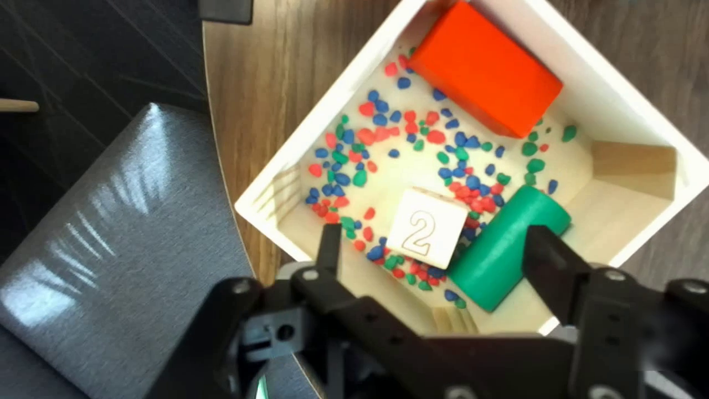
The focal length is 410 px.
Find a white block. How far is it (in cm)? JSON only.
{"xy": [429, 219], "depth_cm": 19.4}
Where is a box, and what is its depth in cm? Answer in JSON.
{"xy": [628, 169], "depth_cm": 18.9}
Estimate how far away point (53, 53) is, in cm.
121.3
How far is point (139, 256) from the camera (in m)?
0.892
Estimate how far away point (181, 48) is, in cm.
119.8
